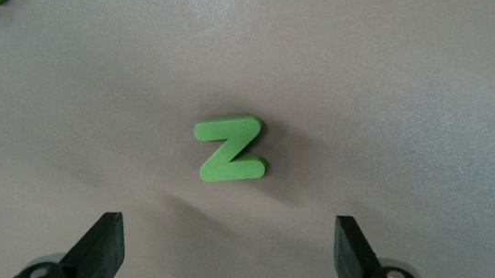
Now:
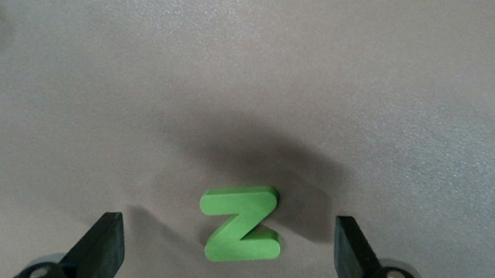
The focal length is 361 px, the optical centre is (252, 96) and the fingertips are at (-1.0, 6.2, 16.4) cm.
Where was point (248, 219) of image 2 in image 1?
[236, 142]
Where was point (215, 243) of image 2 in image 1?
[208, 165]
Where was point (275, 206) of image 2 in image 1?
[259, 131]
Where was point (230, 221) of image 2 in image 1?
[220, 145]
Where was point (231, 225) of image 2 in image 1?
[221, 149]
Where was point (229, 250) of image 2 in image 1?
[220, 171]
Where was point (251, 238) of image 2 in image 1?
[239, 160]
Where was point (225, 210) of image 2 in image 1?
[216, 136]
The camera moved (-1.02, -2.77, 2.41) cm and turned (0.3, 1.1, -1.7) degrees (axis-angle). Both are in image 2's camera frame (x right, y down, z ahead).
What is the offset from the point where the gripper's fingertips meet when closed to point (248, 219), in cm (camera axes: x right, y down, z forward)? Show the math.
Match in image 1: (236, 142)
Lens distortion: small
Without the rotation = (236, 142) rotated by (-0.3, -1.1, 1.7) degrees = (228, 143)
Parallax in y = 143 - 219 = -76 px
Pixels from centre = 143 - 96 = 47 px
Depth = (focal length × move down - pixels from centre × move ahead) / parallax = (361 × (-2.77) - 47 × 2.41) / (-76) = (-999.97 - 113.27) / (-76) = -1113.24 / (-76) = 14.6 cm
Right of the camera = (x - centre x) × depth / focal length = (248 - 252) × 14.6 / 361 = -0.2 cm
Down from the camera = (y - centre y) × depth / focal length = (219 - 96) × 14.6 / 361 = 5.0 cm
Offset = (right, down, depth) - fingertips = (-0.2, 5.0, 14.6) - (-1.0, 6.2, 16.4) = (0.8, -1.2, -1.8) cm
Between the fingers? maybe
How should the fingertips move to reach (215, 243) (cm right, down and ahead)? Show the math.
Match in image 1: (208, 165)
Lens distortion: small
Without the rotation = (208, 165) rotated by (-0.3, -1.1, 1.7) degrees = (199, 166)
Parallax in y = 166 - 243 = -77 px
Pixels from centre = 166 - 96 = 70 px
Depth = (focal length × move down - pixels from centre × move ahead) / parallax = (361 × (-2.77) - 70 × 2.41) / (-77) = (-999.97 - 168.7) / (-77) = -1168.67 / (-77) = 15.2 cm
Right of the camera = (x - centre x) × depth / focal length = (215 - 252) × 15.2 / 361 = -1.6 cm
Down from the camera = (y - centre y) × depth / focal length = (243 - 96) × 15.2 / 361 = 6.2 cm
Offset = (right, down, depth) - fingertips = (-1.6, 6.2, 15.2) - (-1.0, 6.2, 16.4) = (-0.6, 0.0, -1.2) cm
Between the fingers? yes
